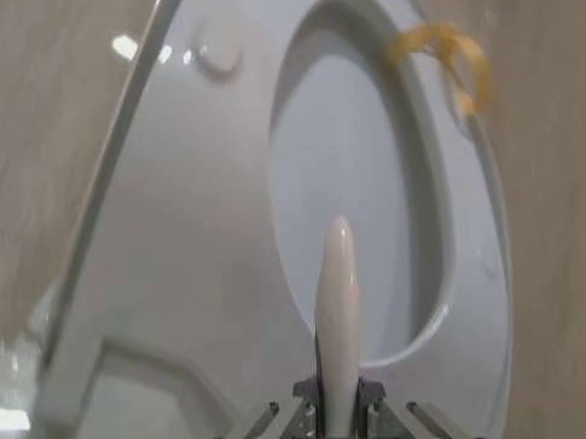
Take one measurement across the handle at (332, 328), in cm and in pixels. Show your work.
Actual size ≈ 2.2 cm
Edge pixels: (315, 328), (360, 328)
Size in pixels = 360 - 315 = 45 px
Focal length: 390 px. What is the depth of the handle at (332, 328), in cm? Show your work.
Distance from the camera = focal length * actual size / size in pixels = 390 * 2.2 / 45 = 19.1 cm
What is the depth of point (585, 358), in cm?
61.1
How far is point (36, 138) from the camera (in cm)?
50.6
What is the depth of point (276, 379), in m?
0.278
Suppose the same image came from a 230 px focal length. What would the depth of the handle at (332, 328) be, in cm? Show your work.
Distance from the camera = focal length * actual size / size in pixels = 230 * 2.2 / 45 = 11.2 cm
